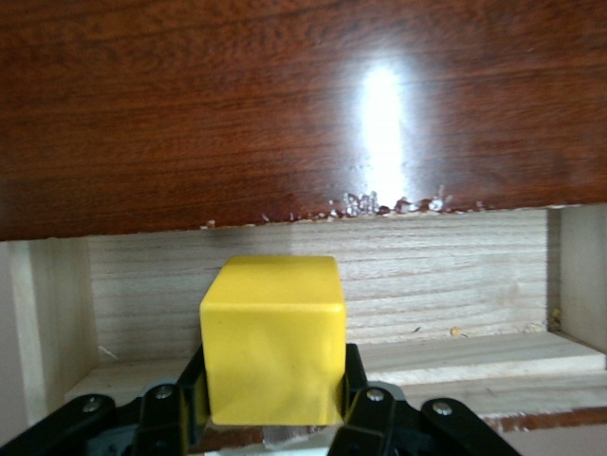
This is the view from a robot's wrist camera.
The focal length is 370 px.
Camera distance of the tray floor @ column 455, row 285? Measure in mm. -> The tray floor @ column 455, row 285 sits about 242 mm away.
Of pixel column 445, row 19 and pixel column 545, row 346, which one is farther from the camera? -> I think pixel column 545, row 346.
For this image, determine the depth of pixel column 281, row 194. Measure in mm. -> Roughly 145 mm from the viewpoint.
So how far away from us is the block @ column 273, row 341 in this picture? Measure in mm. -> Approximately 124 mm.
